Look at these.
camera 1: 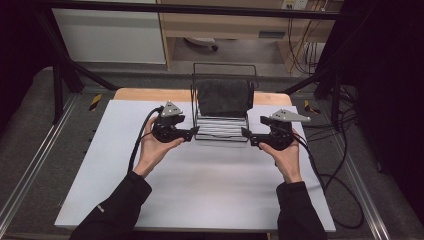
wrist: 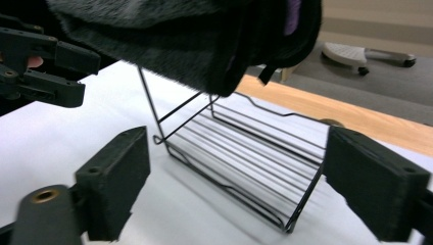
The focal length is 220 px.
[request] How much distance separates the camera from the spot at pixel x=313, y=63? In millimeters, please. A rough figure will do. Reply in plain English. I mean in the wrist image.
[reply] Relative to the camera, the spot at pixel x=313, y=63 sits at a depth of 1724 mm.
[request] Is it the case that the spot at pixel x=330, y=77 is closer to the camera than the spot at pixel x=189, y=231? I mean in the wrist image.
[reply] no
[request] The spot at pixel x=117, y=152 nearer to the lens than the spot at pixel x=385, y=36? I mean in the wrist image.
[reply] yes
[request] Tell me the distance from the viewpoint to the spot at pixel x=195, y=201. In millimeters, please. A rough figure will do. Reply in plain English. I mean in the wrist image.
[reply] Seen from the camera, the spot at pixel x=195, y=201 lies at a depth of 276 mm.
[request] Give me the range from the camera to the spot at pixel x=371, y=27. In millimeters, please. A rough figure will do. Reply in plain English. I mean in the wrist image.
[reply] The distance between the lens and the spot at pixel x=371, y=27 is 1108 mm.
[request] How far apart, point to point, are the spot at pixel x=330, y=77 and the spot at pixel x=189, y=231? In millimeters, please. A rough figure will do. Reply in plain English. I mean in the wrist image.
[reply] Taking depth into account, the spot at pixel x=330, y=77 and the spot at pixel x=189, y=231 are 1611 mm apart.
